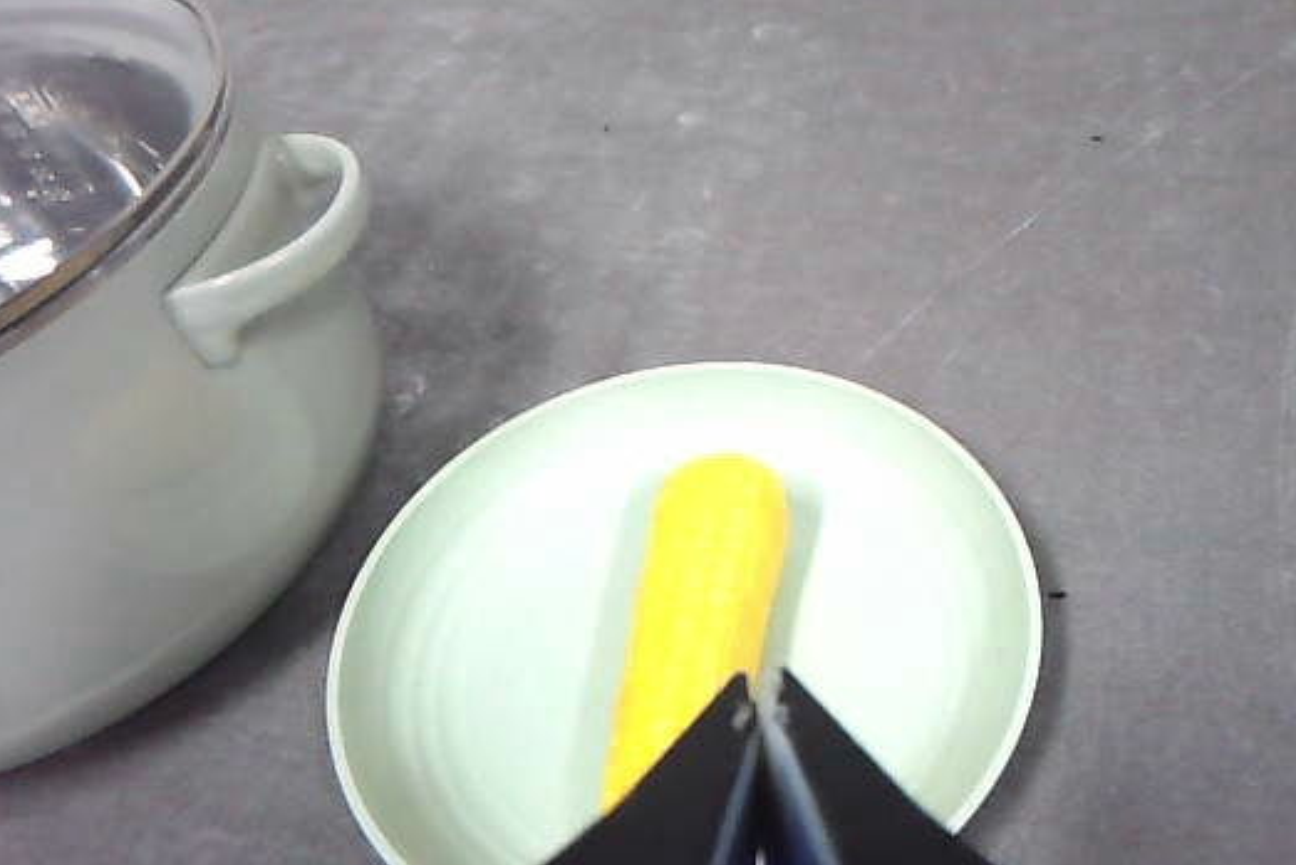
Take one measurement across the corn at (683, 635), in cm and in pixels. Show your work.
Actual size ≈ 3.9 cm
Endpoints: (631, 624), (764, 652)
Size in pixels = √((764 − 631)² + (652 − 624)²) = 136 px
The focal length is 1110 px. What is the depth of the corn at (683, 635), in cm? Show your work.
Depth = focal length × actual size / size in pixels = 1110 × 3.9 / 136 = 31.8 cm
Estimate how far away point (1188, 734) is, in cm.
30.4
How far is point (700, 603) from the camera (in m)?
0.30
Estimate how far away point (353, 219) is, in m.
0.29
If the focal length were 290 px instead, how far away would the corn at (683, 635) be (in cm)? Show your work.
Depth = focal length × actual size / size in pixels = 290 × 3.9 / 136 = 8.3 cm
